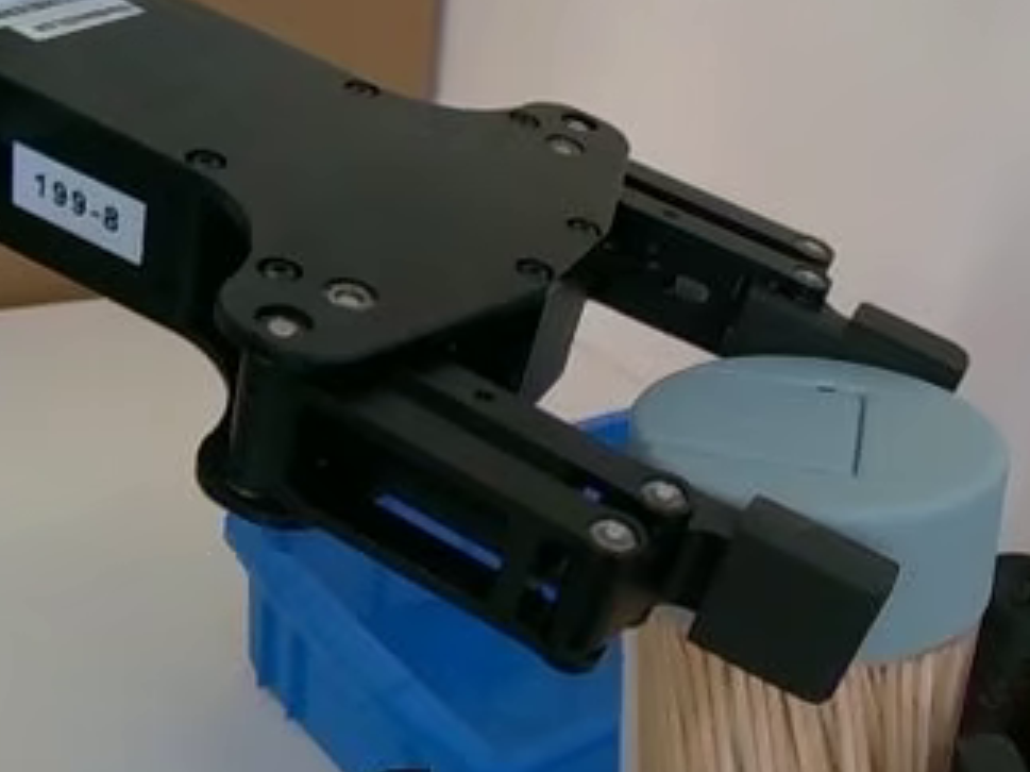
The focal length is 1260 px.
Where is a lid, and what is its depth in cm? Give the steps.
Location: (878, 454)
Edge pixels: (725, 360), (987, 593)
Apparent span = sqrt((987 - 725)**2 + (593 - 360)**2) = 351 px
Physical span ~ 4.7 cm
Distance from the camera = focal length * physical span / apparent span = 1260 * 4.7 / 351 = 16.9 cm
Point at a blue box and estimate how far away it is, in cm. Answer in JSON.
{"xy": [390, 677], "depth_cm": 40.7}
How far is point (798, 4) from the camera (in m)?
0.673
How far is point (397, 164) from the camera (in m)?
0.168
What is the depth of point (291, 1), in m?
0.814
